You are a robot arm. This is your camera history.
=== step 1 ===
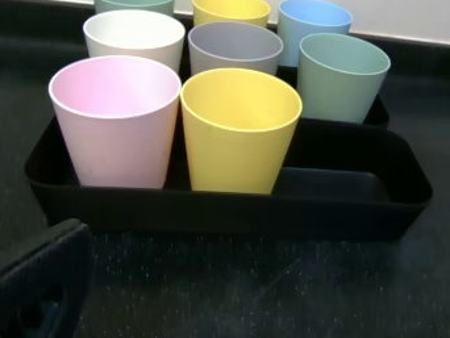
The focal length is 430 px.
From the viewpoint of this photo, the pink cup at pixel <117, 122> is 23.2 cm away.
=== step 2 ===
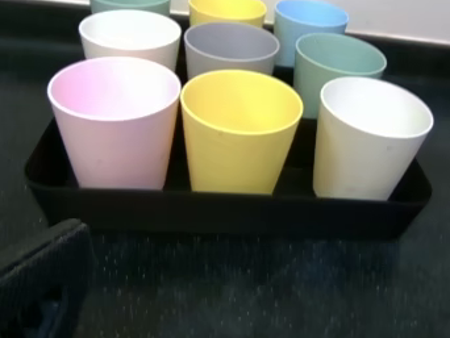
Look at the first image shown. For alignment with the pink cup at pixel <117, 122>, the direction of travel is left.
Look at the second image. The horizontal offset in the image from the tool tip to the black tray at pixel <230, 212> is 3.5 cm left.
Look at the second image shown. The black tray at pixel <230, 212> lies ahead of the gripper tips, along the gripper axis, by 14.1 cm.
